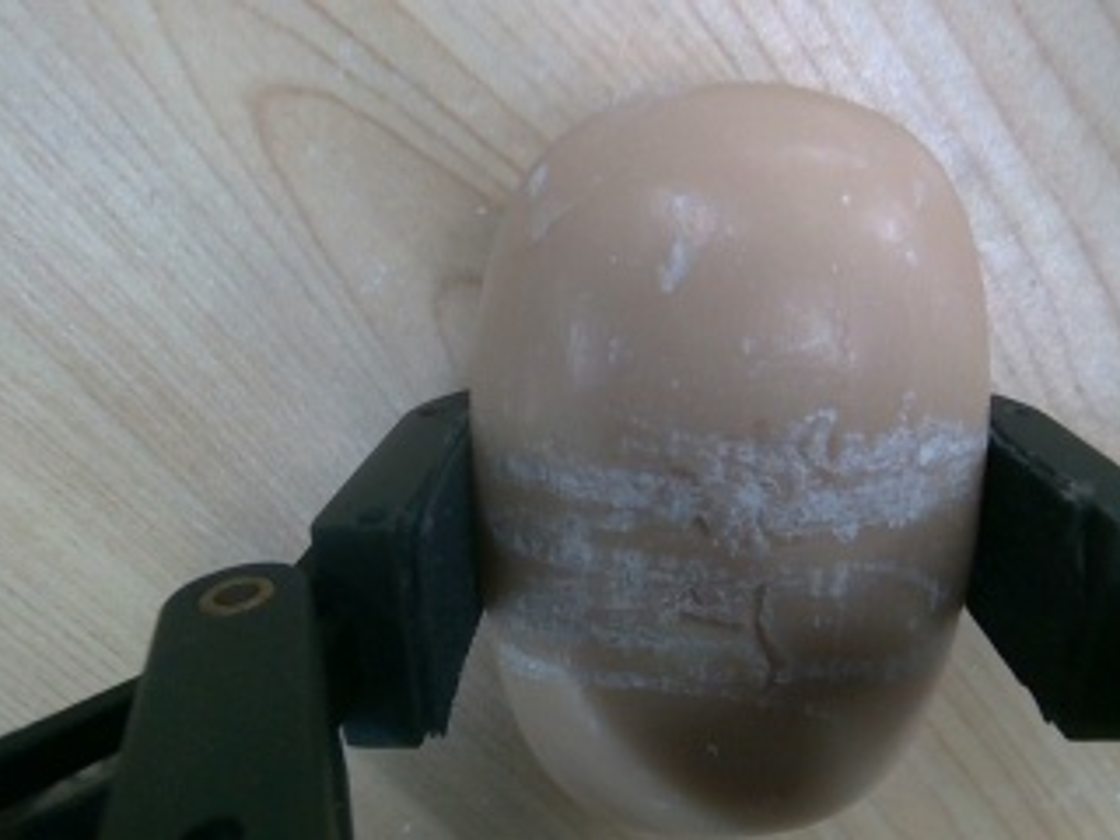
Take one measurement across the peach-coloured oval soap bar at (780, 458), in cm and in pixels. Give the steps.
True size ≈ 5.3 cm
Endpoints: (477, 458), (981, 458)
Size in pixels = 981 - 477 = 504 px
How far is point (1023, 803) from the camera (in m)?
0.12
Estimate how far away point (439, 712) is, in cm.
7.4
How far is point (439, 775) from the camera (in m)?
0.12
